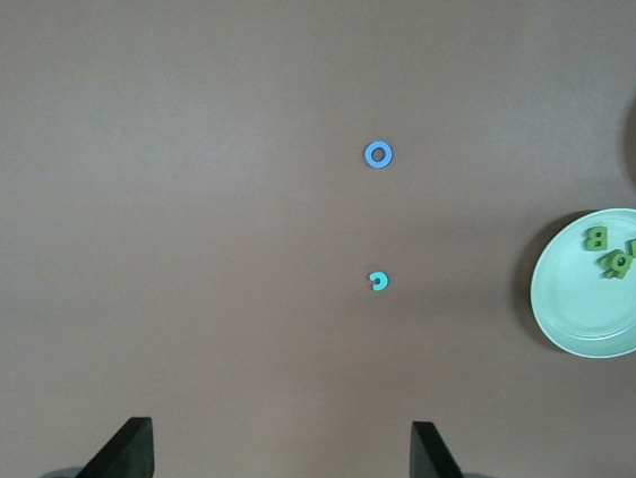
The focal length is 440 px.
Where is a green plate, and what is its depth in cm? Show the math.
Pixel: (592, 314)
Edges: (599, 211), (599, 357)
Apparent size = 357 − 211 = 146 px
Physical size ≈ 19.4 cm
Distance = focal length × physical size / apparent size = 440 × 19.4 / 146 = 58.5 cm
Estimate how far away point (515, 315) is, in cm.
59.4
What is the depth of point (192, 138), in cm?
55.6
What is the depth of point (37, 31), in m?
0.533
